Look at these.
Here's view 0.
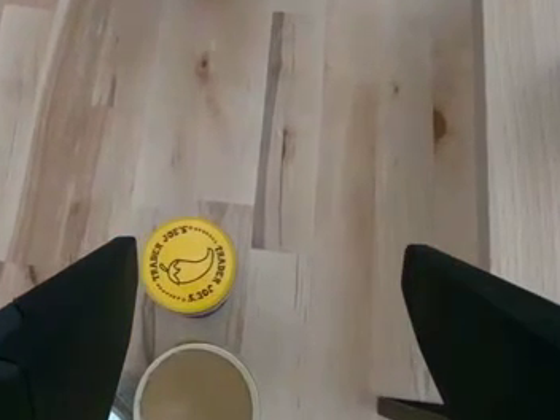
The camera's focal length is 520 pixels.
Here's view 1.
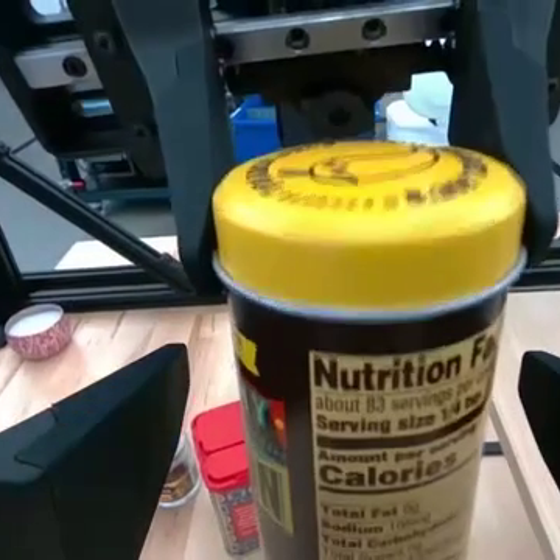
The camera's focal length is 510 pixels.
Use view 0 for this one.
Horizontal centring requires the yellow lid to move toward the right.
